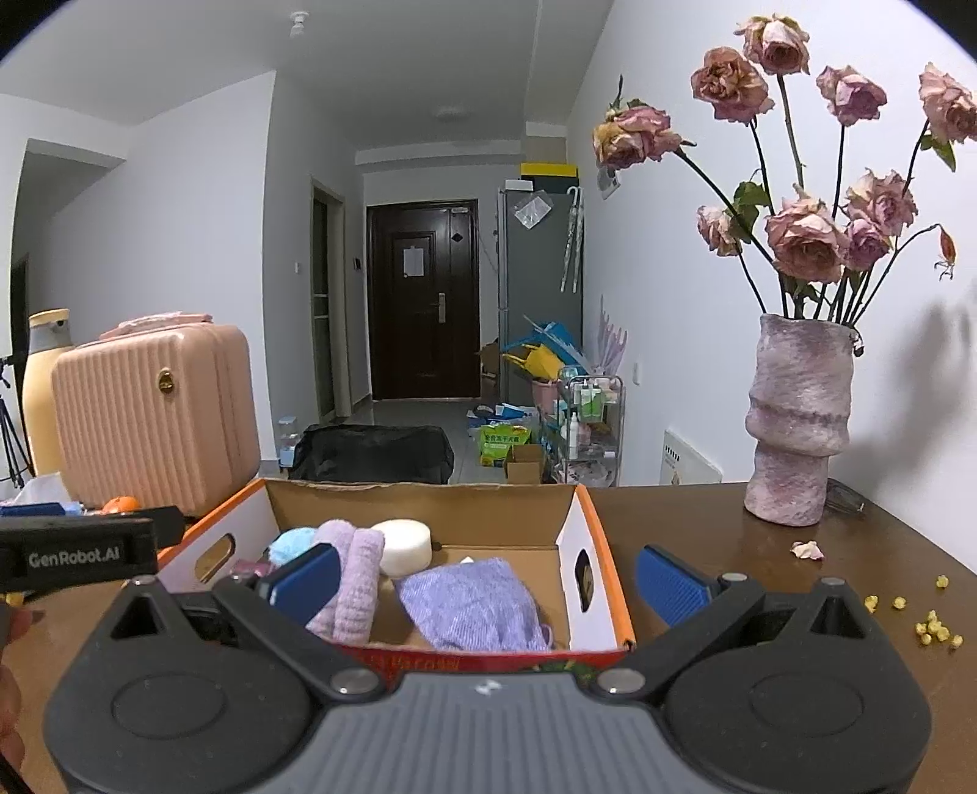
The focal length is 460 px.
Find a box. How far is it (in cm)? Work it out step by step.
Position in the image: (527, 458)
Opposite edges: (504, 463), (544, 463)
Span in pixels = 544 - 504 = 40 px
Physical span ≈ 19.1 cm
Distance = focal length × physical span / span in pixels = 460 × 19.1 / 40 = 219.7 cm
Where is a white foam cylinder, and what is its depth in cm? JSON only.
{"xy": [405, 535], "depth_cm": 40.0}
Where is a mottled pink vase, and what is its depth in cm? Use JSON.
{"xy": [802, 384], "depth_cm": 40.1}
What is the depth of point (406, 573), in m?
0.392
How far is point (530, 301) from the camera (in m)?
2.890
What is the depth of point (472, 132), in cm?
360.4
